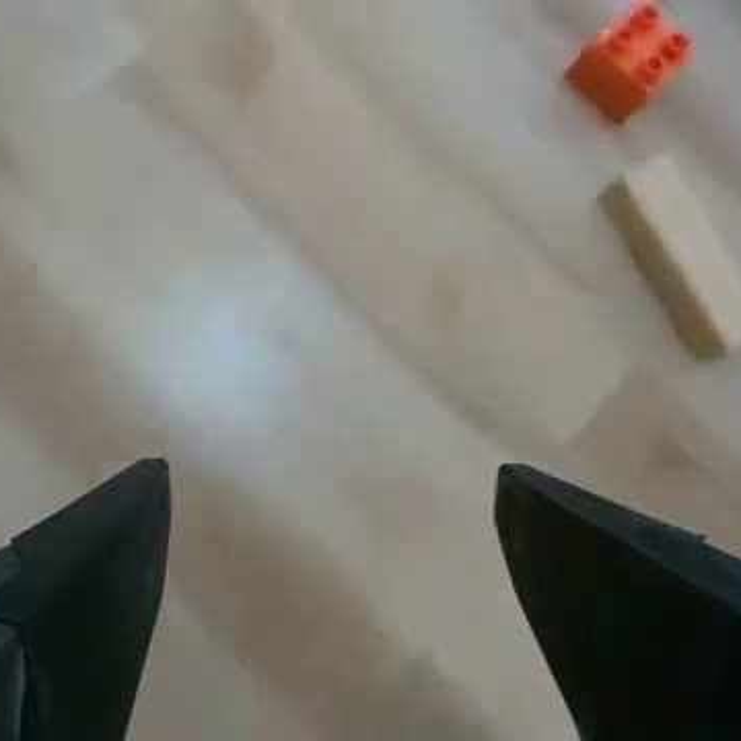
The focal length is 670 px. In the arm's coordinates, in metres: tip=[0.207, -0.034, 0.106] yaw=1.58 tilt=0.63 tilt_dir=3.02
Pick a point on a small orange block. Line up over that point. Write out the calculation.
Small orange block: at (634, 54)
Where the gripper would land: (279, 520)
Offset right in the picture ≈ 0.137 m
Offset up in the picture ≈ 0.179 m
Picture right, in the arm's axes = (cos(yaw), sin(yaw)) = (cos(1.58), sin(1.58)) = (-0.009, 1.000)
Picture up, in the arm's axes = (-sin(yaw), cos(yaw)) = (-1.000, -0.009)
Move = offset right × picture right + offset up × picture up = 0.137 × (-0.009, 1.000) + 0.179 × (-1.000, -0.009) = (-0.180, 0.135) m
New position = tip + move = (0.207, -0.034) + (-0.180, 0.135) = (0.027, 0.101) m
Length of the move = √((-0.180)² + 0.135²) = 0.225 m
Lined up before moving (within 0.02 m)? 0.225 ≥ 0.02, so no
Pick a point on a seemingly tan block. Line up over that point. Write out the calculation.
Seemingly tan block: at (709, 299)
Where the gripper would land: (279, 520)
Offset right in the picture ≈ 0.156 m
Offset up in the picture ≈ 0.080 m
Picture right, in the arm's axes = (cos(yaw), sin(yaw)) = (cos(1.58), sin(1.58)) = (-0.009, 1.000)
Picture up, in the arm's axes = (-sin(yaw), cos(yaw)) = (-1.000, -0.009)
Move = offset right × picture right + offset up × picture up = 0.156 × (-0.009, 1.000) + 0.080 × (-1.000, -0.009) = (-0.081, 0.155) m
New position = tip + move = (0.207, -0.034) + (-0.081, 0.155) = (0.126, 0.121) m
Length of the move = √((-0.081)² + 0.155²) = 0.175 m
Lined up before moving (within 0.02 m)? 0.175 ≥ 0.02, so no
